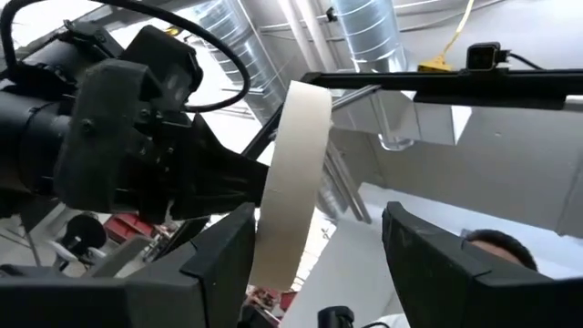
How far are the fingers' ends from the white tape roll in mm?
About 18 mm from the white tape roll.
